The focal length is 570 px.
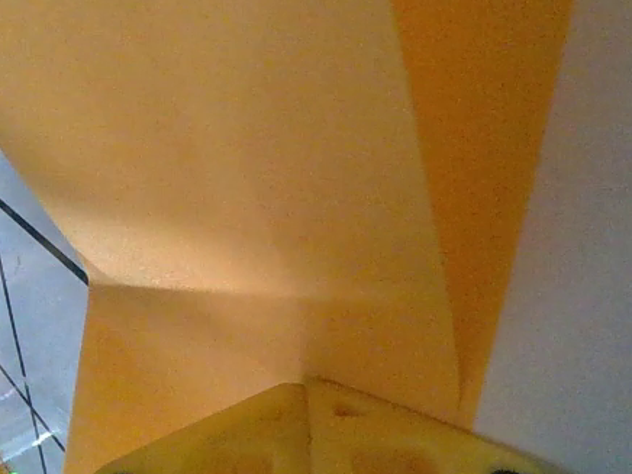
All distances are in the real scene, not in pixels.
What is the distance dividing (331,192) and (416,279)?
0.61 inches

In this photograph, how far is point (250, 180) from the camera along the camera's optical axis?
8.4cm

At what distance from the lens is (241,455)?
72 mm

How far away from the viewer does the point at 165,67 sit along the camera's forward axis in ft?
0.280

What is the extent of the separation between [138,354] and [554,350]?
0.097m

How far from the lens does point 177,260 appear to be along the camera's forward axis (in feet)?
0.348

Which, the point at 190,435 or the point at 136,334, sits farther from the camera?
the point at 136,334

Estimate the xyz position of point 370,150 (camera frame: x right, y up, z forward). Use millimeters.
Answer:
(6, 10, 67)

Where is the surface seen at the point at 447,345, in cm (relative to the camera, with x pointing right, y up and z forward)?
(1.6, -1.3, 7.1)

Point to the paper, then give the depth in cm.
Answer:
[239,107], 7.9 cm

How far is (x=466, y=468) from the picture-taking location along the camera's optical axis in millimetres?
66

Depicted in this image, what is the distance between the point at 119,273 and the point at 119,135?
3.6 centimetres

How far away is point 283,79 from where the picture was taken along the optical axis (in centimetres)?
7.1

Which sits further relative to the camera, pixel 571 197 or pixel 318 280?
pixel 318 280

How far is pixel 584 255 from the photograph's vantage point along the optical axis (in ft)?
0.184

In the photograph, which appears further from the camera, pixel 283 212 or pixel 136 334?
pixel 136 334

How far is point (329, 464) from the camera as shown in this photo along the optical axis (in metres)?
0.067

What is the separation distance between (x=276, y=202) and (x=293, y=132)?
0.012 m
